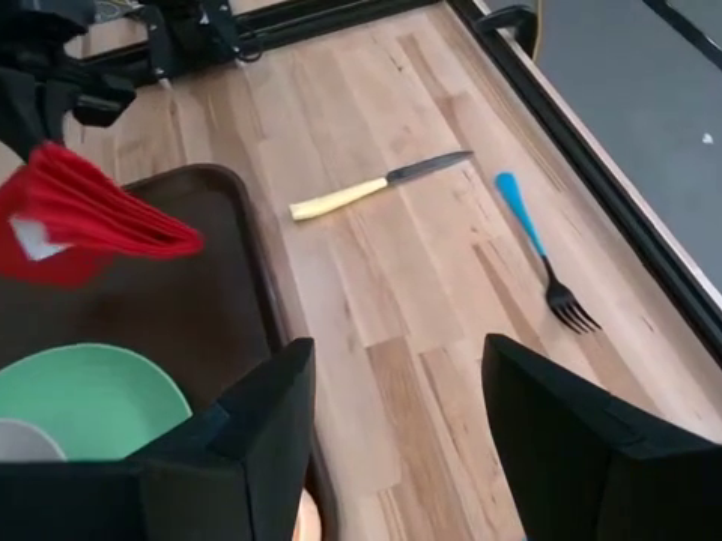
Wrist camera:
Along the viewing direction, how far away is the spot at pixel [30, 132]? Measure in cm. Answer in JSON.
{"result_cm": 35.3}
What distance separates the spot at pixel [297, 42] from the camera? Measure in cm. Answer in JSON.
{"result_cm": 69.0}
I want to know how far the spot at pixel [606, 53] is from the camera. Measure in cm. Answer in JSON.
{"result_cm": 186.5}
